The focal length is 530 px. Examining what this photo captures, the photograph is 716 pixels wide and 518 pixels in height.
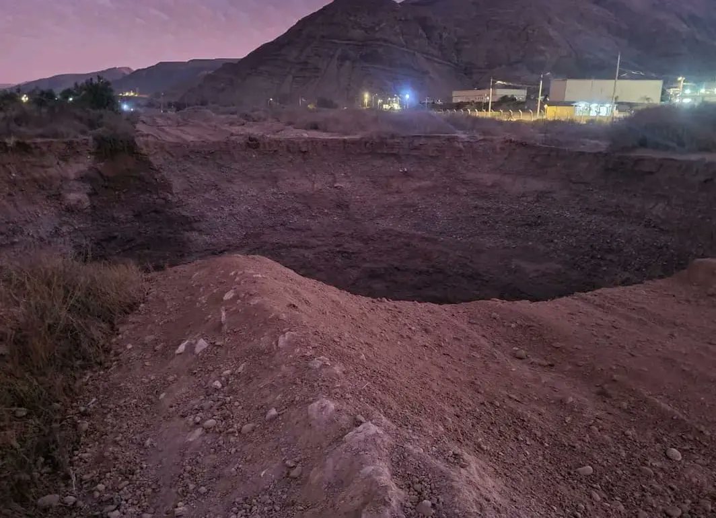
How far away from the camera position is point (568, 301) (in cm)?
764

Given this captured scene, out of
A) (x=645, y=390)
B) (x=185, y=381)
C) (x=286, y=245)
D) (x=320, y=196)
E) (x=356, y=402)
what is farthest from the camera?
(x=320, y=196)

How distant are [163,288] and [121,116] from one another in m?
20.2

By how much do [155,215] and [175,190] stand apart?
157 centimetres

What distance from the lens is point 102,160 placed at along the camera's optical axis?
61.3ft

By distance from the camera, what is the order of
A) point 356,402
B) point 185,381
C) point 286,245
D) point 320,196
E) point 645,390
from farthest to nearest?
point 320,196 > point 286,245 > point 645,390 > point 185,381 > point 356,402

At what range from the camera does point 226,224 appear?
18562mm

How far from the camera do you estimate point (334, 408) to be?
3459mm

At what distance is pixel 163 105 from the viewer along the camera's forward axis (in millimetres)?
54062

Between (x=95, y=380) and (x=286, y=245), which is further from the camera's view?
(x=286, y=245)

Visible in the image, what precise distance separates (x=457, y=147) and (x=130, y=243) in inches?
526

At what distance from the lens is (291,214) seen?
64.0 feet

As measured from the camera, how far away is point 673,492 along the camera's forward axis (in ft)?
12.0

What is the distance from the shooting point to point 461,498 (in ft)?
9.21

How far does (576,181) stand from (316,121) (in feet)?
51.1

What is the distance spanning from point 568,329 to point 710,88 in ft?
187

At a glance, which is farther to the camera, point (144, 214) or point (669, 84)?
point (669, 84)

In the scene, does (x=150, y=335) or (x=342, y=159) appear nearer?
(x=150, y=335)

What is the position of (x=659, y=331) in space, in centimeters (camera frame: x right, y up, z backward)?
(365, -88, -644)

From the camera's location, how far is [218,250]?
56.0ft

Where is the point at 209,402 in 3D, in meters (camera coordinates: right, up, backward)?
(-1.10, -1.07, -3.95)

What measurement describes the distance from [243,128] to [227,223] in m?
10.5

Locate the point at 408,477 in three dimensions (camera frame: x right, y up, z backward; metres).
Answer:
(0.28, -1.20, -2.92)
